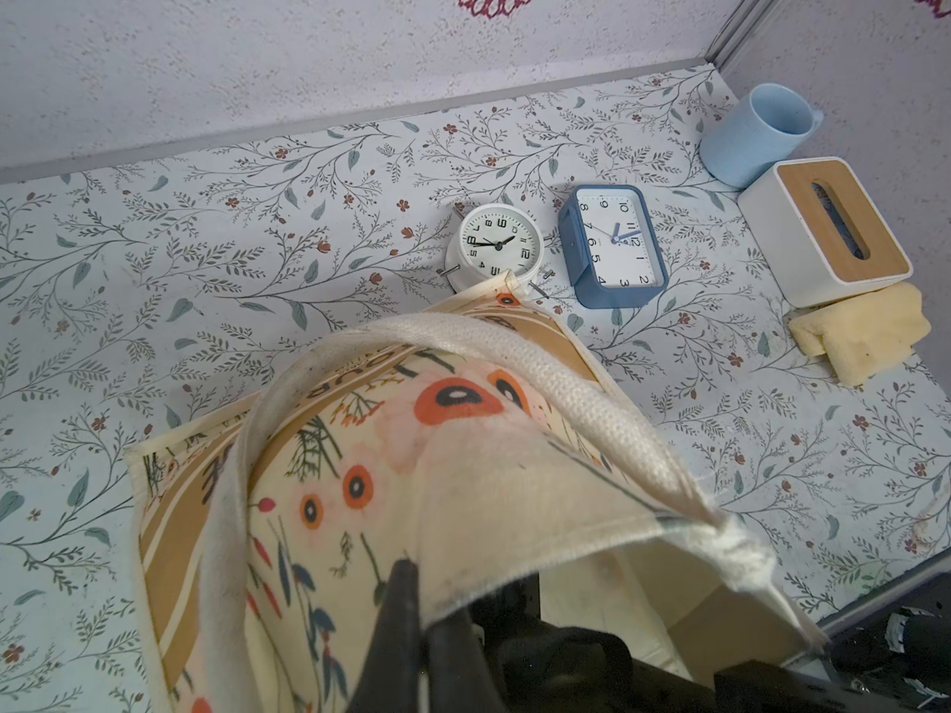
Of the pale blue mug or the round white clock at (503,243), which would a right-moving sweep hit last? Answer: the pale blue mug
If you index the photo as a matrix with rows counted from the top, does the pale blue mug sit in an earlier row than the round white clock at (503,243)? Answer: yes
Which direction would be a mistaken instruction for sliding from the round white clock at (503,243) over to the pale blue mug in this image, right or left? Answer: left
